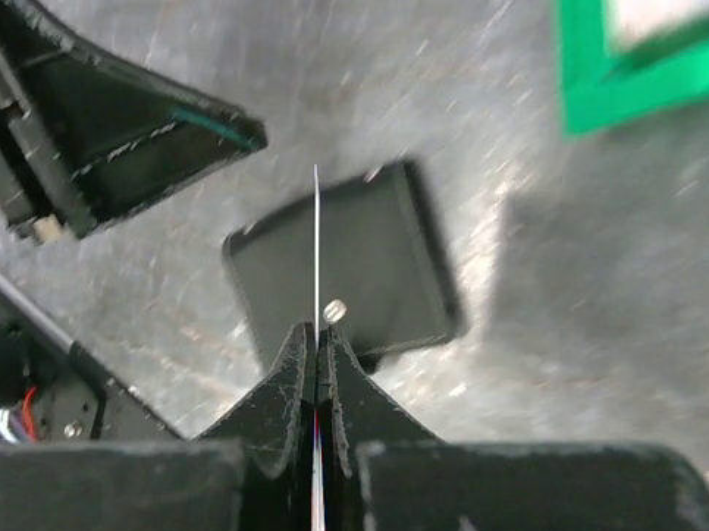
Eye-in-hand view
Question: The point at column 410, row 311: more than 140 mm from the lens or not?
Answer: yes

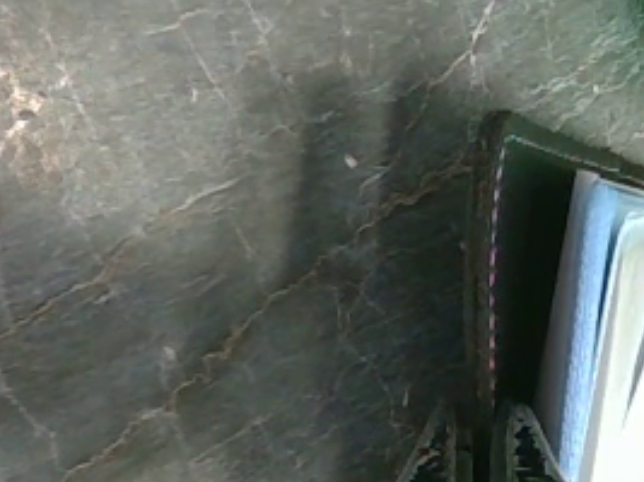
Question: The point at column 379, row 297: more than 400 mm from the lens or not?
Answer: no

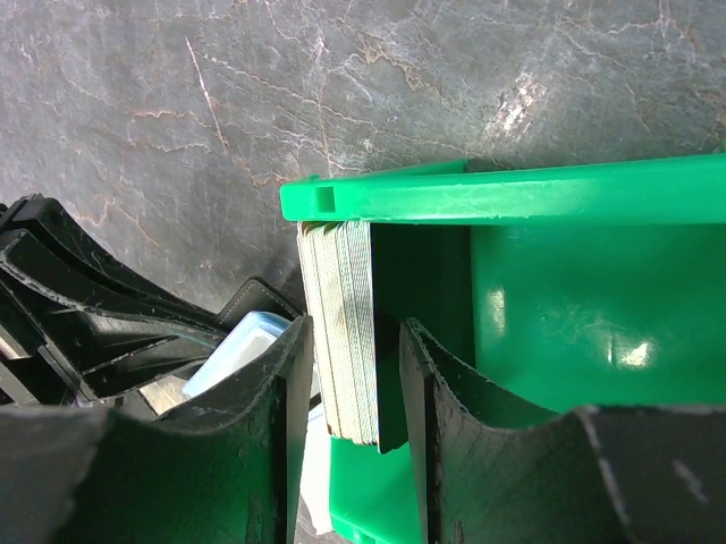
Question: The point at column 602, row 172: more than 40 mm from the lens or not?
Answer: yes

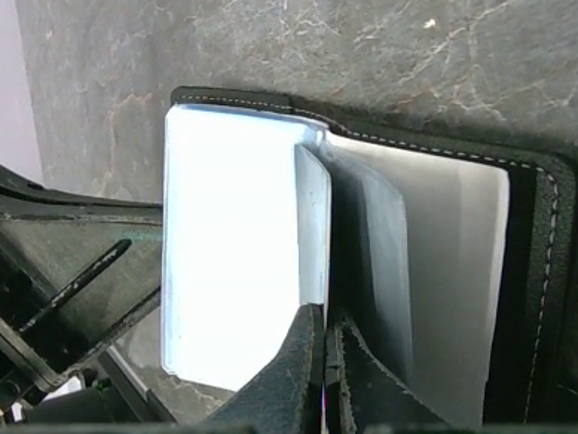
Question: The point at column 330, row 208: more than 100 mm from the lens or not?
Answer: yes

